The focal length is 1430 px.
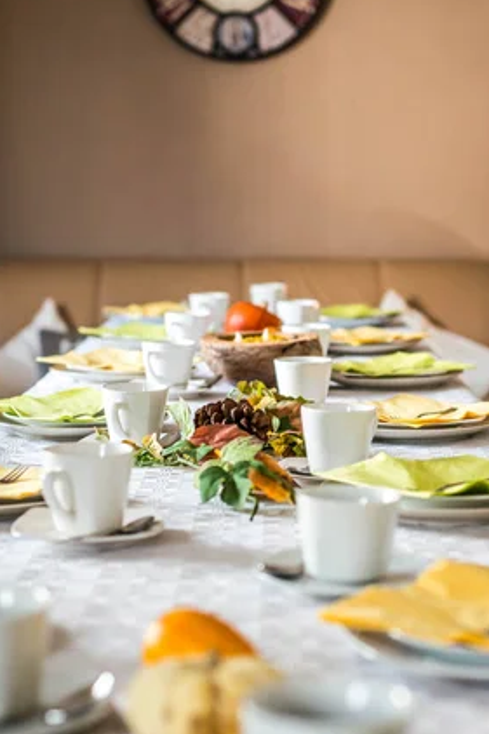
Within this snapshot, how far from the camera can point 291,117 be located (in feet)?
15.8

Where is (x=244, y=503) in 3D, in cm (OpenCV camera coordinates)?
(0, 13, 132)

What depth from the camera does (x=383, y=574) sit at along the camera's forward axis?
106cm

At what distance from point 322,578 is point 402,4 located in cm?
396

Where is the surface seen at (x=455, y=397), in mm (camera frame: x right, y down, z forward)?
(324, 47, 2205)

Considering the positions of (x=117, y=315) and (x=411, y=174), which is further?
(x=411, y=174)

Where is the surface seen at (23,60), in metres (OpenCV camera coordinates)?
(-0.74, -1.02, 4.79)

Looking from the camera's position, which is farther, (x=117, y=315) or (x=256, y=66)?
(x=256, y=66)

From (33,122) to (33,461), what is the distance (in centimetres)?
336

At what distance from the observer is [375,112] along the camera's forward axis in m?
4.81

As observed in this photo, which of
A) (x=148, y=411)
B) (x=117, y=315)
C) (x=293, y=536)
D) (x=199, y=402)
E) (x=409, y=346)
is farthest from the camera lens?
(x=117, y=315)

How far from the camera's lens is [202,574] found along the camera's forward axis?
112 centimetres

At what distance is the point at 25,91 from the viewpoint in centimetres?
480

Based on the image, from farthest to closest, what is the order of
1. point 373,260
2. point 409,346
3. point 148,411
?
1. point 373,260
2. point 409,346
3. point 148,411

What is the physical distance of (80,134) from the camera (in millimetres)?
4826

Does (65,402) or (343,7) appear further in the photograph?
(343,7)

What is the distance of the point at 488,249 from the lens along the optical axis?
485cm

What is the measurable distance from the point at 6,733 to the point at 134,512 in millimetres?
516

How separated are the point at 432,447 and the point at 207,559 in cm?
64

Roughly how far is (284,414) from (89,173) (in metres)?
3.32

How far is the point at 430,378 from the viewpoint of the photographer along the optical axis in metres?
2.35

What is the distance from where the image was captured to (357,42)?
4769mm

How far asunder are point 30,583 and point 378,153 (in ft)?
12.8
